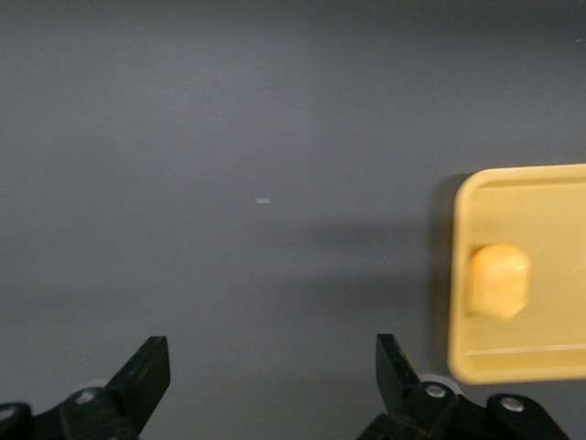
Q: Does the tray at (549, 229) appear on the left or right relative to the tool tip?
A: For alignment with the tray, the direction of travel is right.
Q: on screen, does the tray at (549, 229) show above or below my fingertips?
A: In the shot, the tray at (549, 229) is above the fingertips.
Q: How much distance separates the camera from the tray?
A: Judging by eye, the tray is 42.5 cm from the camera.
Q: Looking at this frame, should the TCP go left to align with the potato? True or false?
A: false
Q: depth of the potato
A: The potato sits 38.3 cm from the camera.
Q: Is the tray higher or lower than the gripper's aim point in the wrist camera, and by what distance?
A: The gripper's vertical error to the tray, expressed in its own frame, is 3.2 cm up.
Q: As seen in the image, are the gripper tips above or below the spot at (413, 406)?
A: In the image, the gripper tips are above the spot at (413, 406).
